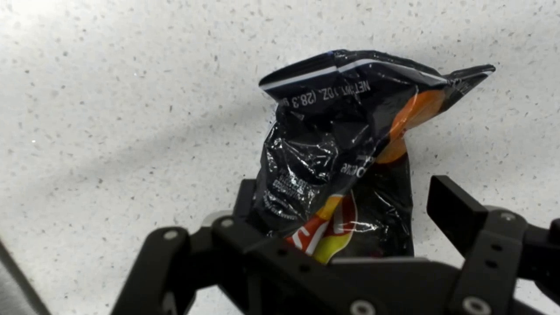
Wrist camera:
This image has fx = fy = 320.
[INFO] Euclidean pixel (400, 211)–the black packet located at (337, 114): 65 mm
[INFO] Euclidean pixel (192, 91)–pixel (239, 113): 30 mm
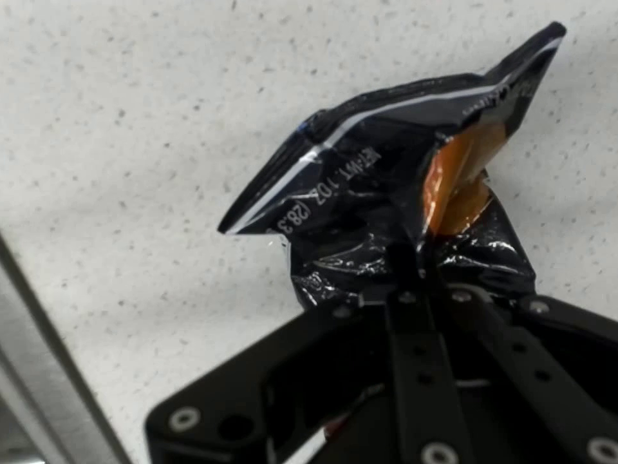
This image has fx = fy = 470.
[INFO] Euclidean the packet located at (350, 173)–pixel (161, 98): 100 mm
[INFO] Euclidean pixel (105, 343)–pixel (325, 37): 186 mm
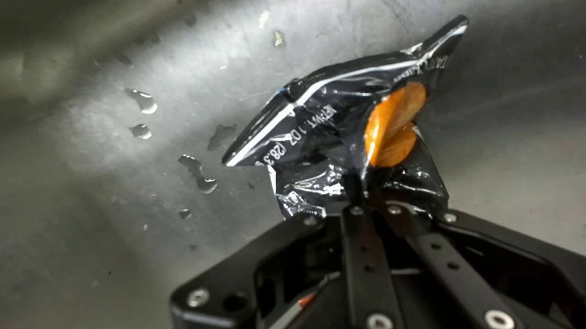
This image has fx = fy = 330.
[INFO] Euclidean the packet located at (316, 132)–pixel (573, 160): 155 mm
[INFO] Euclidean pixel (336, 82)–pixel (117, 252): 201 mm
